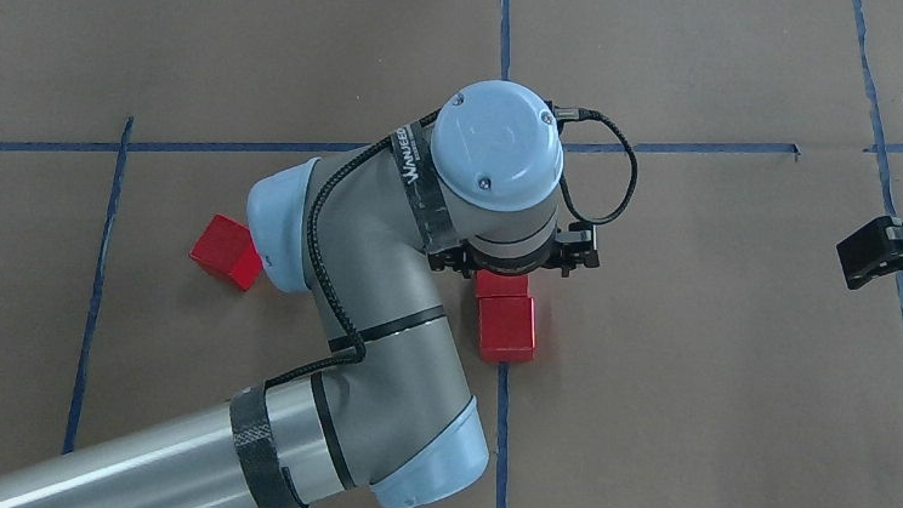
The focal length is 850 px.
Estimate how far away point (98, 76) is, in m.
0.928
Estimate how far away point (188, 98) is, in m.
0.914
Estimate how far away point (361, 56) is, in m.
0.936
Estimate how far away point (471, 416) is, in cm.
52.5
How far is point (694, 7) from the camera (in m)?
0.966
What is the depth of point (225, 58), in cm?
93.3
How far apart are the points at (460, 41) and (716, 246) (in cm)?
35.9
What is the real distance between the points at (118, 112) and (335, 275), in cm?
53.5
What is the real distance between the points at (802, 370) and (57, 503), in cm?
63.2
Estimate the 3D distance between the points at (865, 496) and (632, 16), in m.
0.557
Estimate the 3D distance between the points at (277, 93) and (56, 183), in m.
0.244
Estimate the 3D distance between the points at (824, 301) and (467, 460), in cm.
47.4
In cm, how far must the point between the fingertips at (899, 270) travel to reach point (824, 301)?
15.2
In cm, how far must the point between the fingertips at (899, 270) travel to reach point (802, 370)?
16.3
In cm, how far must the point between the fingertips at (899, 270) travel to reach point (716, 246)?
20.1
